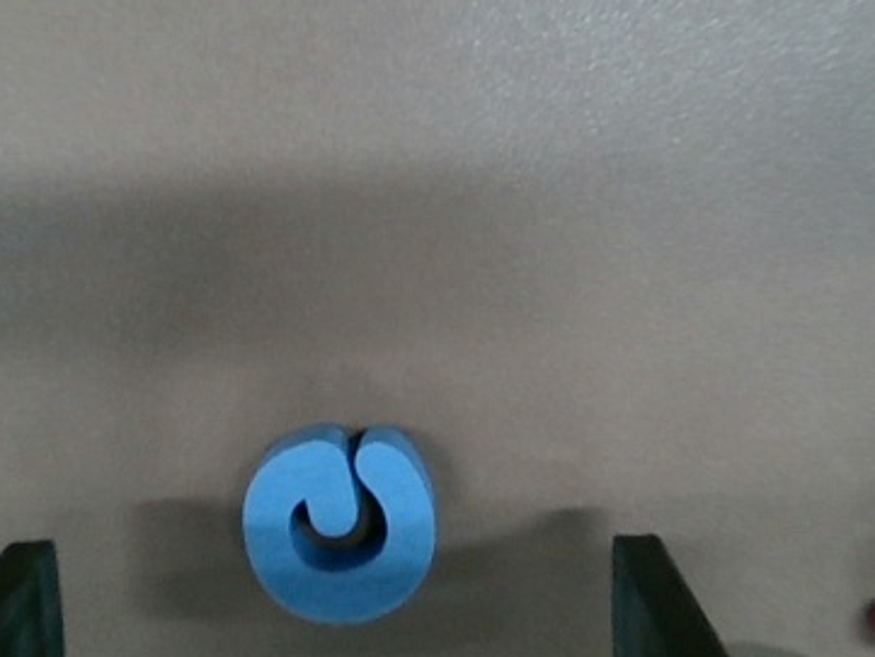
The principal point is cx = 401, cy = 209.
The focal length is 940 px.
- what's the x/y/z offset of the curled blue letter from the fingertips in millimeters? camera axes: x right, y down, z forward
= (1, -9, -13)
